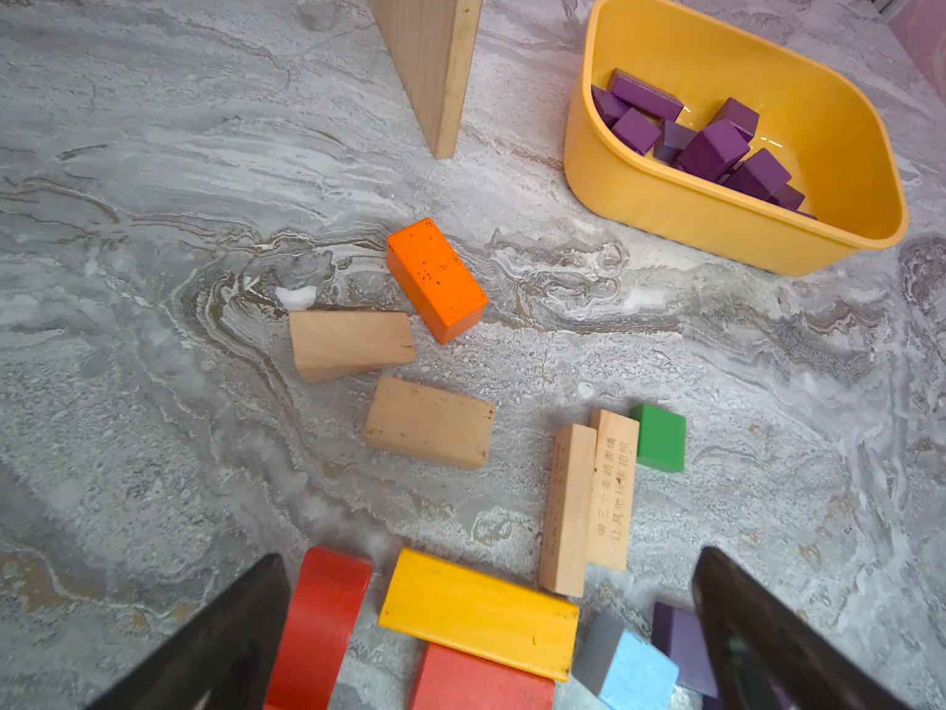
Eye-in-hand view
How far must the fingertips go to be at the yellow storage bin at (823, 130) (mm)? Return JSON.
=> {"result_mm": 435}
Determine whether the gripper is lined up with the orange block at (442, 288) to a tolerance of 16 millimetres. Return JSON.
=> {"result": false}
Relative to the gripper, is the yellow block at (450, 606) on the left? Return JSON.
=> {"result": true}
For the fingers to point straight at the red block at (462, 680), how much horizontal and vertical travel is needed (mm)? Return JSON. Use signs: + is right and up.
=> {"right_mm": -13, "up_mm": -117}
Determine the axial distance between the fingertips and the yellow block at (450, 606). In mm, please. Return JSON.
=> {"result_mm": 53}
